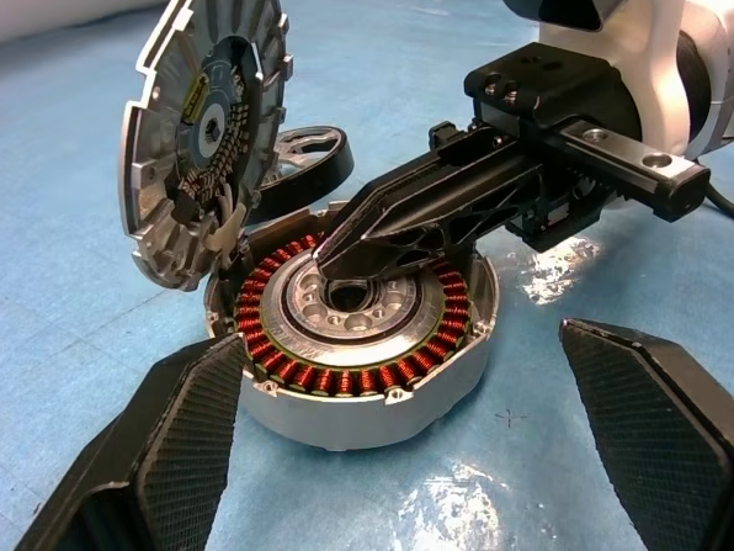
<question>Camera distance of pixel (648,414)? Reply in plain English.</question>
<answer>Roughly 76mm from the viewpoint.</answer>
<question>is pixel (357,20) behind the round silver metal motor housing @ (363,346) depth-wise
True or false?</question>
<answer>True.</answer>
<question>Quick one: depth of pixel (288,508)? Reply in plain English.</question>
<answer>I'd estimate 138mm.</answer>
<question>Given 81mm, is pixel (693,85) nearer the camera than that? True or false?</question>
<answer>False.</answer>
